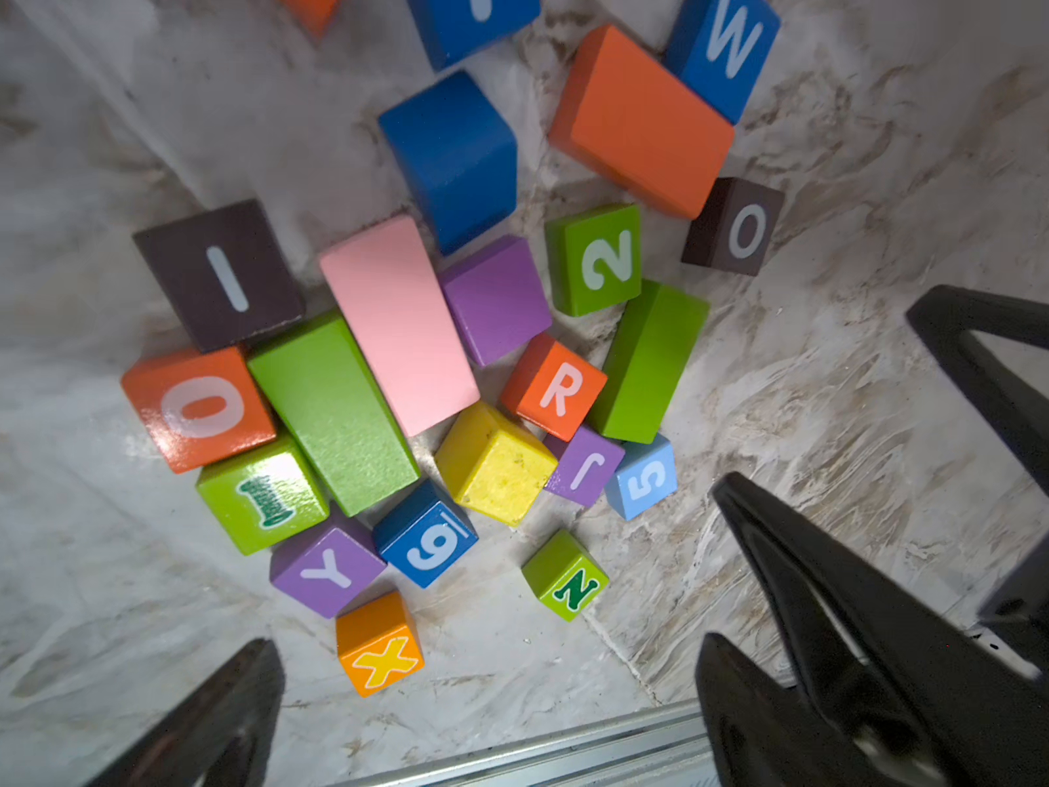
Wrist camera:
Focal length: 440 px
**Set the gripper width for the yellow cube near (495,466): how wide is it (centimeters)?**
About 3.9 centimeters.

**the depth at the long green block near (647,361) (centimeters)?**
The depth is 17.6 centimeters.

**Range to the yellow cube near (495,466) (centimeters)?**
It's roughly 14.9 centimeters from the lens.

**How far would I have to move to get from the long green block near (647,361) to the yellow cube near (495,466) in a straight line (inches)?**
3.0 inches or so.

